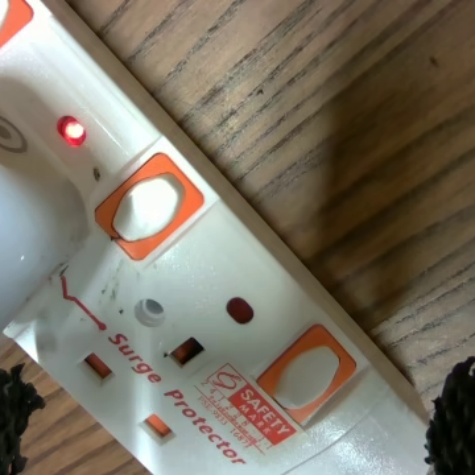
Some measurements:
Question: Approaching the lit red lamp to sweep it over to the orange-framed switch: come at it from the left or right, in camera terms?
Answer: left

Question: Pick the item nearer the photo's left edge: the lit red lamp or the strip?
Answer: the lit red lamp

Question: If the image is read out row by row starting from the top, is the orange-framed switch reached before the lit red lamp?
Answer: no

